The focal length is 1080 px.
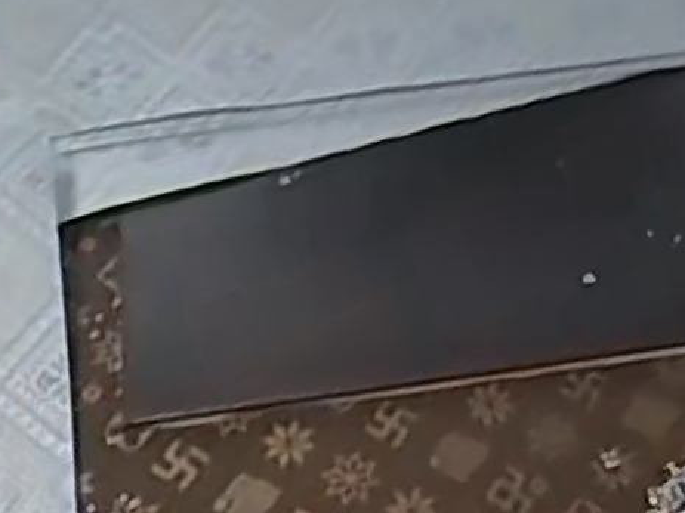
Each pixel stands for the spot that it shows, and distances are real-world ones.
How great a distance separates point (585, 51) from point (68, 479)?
37.7 cm

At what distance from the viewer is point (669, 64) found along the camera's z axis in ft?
2.094

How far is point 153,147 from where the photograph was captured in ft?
1.980

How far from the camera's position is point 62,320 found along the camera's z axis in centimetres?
51.0

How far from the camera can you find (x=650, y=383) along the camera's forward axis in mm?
504

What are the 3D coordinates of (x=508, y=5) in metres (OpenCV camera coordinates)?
(0.100, -0.151, 0.647)

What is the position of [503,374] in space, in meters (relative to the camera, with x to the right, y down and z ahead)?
(0.077, 0.056, 0.508)

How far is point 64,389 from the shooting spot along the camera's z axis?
1.621ft

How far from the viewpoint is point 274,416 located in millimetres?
498

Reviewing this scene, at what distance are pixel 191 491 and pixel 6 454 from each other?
0.078 meters

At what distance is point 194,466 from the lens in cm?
48.2

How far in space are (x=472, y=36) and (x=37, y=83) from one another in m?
0.245

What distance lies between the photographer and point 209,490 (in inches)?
18.66

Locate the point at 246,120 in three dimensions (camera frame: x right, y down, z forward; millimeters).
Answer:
(-52, -75, 610)

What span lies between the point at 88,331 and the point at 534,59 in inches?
11.71

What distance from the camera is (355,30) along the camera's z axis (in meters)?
0.640
